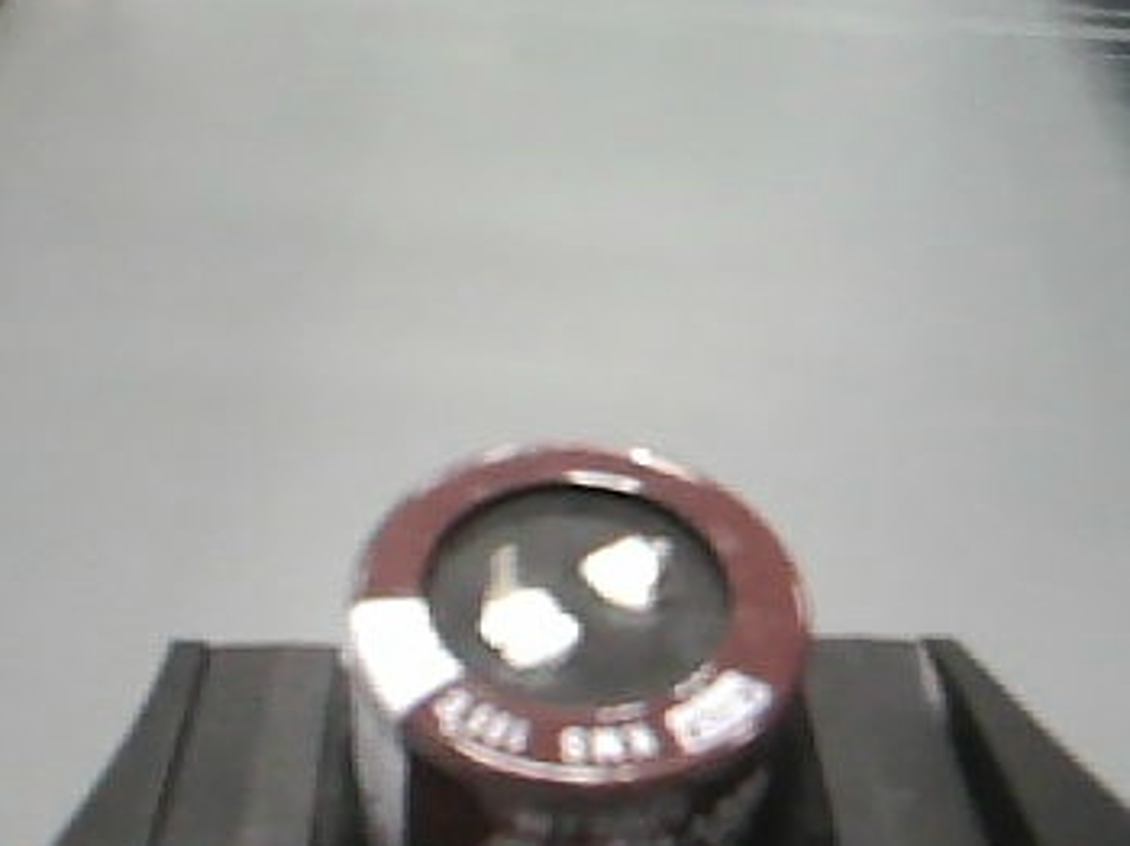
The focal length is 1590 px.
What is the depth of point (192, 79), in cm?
224.6
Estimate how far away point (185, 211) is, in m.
2.01
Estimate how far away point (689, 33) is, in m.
2.41
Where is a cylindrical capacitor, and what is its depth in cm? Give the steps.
Position in the image: (579, 618)
Opposite edges: (359, 781), (766, 781)
Apparent size = 766 - 359 = 407 px
Physical size ≈ 2.8 cm
Distance = focal length · physical size / apparent size = 1590 · 2.8 / 407 = 10.9 cm
